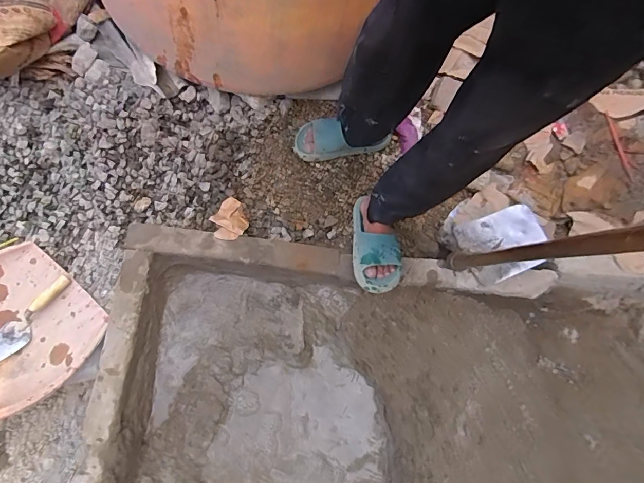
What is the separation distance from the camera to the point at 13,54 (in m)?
0.891

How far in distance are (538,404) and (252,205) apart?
3.595 feet

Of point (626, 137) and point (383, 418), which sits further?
point (626, 137)

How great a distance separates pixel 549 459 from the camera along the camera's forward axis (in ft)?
4.167

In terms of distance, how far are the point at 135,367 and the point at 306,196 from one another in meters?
0.688

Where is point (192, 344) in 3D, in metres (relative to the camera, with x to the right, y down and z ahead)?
(-0.400, 0.314, 1.128)

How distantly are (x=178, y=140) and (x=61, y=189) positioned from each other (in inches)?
15.24

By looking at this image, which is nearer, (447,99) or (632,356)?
(447,99)

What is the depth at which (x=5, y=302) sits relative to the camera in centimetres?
100.4

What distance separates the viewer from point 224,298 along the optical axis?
1177 millimetres

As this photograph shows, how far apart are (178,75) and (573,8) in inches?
39.56

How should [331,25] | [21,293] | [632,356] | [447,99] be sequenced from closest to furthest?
[331,25] < [21,293] < [447,99] < [632,356]

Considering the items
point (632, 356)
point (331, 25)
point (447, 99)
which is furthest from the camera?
point (632, 356)

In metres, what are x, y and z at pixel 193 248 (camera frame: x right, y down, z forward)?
(-0.367, 0.020, 1.034)

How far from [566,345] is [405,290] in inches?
24.07

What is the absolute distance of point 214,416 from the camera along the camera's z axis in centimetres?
100.2

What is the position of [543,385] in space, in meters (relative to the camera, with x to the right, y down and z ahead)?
(0.698, 0.461, 1.337)

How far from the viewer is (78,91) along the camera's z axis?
108.0cm

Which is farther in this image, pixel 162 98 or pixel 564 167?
pixel 564 167

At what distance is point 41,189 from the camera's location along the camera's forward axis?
107.1 cm

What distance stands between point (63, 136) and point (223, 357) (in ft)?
2.739

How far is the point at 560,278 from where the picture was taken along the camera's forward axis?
47.36 inches

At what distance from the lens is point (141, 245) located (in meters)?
1.012
